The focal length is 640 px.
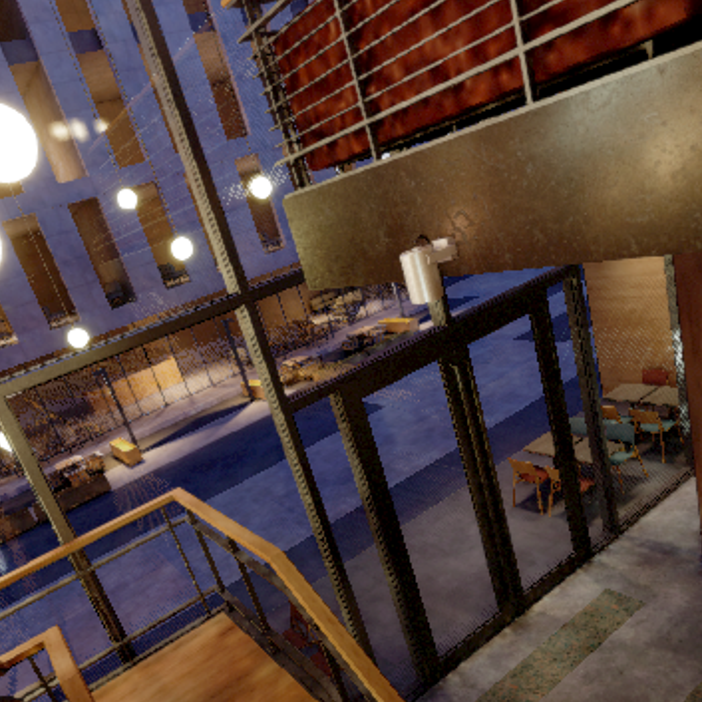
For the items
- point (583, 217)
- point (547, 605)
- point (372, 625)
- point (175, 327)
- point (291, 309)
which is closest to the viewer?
point (583, 217)

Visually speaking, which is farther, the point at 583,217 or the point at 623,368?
the point at 623,368

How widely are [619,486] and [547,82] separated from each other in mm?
8073

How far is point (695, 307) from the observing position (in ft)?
21.6

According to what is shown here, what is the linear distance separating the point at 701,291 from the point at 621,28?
190 inches

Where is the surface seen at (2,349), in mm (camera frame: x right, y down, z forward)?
(-10607, 55, 19202)

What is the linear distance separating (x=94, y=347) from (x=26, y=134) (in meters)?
3.05

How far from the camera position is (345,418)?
5.84 meters

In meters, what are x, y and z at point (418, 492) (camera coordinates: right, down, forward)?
(1.29, 2.77, 11.97)

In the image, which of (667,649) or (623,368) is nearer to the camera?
(667,649)

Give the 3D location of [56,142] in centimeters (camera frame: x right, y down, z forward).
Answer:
(-985, -674, 2216)

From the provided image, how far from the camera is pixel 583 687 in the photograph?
6.04 m

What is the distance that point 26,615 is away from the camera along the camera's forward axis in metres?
11.5

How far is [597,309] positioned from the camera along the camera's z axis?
12326 millimetres

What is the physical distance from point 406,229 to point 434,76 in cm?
69

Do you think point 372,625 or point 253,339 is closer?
point 253,339

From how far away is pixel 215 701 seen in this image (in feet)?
13.2

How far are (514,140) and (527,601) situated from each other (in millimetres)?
6256

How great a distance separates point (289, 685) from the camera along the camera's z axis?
3976 millimetres

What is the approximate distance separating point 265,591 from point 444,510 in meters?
3.26

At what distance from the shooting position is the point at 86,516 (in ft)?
51.7

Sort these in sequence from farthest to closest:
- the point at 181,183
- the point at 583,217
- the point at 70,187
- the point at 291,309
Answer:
the point at 291,309, the point at 181,183, the point at 70,187, the point at 583,217

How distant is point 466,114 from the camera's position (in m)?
3.18
